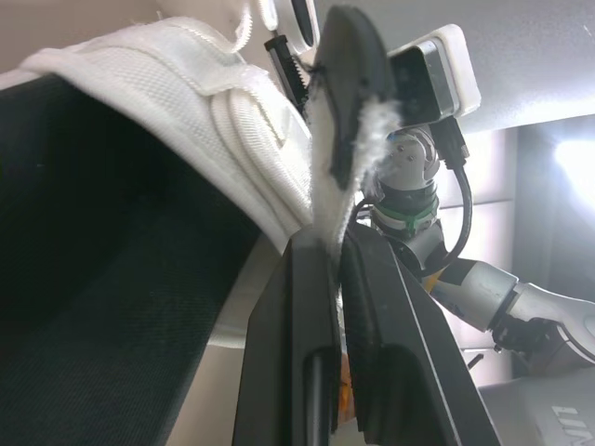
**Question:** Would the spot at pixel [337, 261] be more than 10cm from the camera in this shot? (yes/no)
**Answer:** no

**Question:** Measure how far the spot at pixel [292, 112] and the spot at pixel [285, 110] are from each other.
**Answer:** 0.5cm

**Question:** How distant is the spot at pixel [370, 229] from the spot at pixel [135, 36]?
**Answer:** 8.2cm

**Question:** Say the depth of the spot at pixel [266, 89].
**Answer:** 10.4cm

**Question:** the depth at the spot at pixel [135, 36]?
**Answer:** 9.9cm

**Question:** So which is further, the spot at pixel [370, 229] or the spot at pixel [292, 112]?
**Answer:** the spot at pixel [292, 112]

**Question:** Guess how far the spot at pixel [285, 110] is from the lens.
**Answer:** 11.1cm

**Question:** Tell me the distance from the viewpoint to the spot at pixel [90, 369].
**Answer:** 10.2cm

